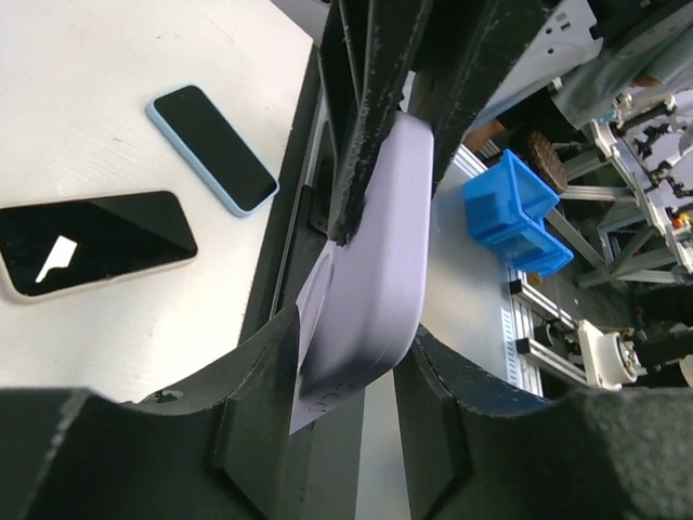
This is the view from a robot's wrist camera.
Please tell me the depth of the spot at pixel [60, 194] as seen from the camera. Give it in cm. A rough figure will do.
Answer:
The depth is 34 centimetres.
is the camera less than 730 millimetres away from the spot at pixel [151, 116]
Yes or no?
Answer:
yes
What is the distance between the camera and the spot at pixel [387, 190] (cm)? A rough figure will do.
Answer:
That's 10 centimetres.
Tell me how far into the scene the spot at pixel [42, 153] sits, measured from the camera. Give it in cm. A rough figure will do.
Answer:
The depth is 34 centimetres.
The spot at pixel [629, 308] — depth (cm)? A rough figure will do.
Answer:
That's 451 centimetres.
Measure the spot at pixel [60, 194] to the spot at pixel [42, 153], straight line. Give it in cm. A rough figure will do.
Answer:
Somewhere around 4 centimetres.
